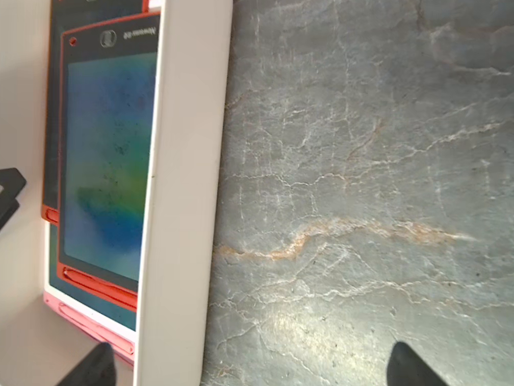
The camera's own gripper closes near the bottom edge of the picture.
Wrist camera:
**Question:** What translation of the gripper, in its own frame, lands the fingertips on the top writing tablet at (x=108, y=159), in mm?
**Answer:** 123 mm left, 37 mm down and 207 mm forward.

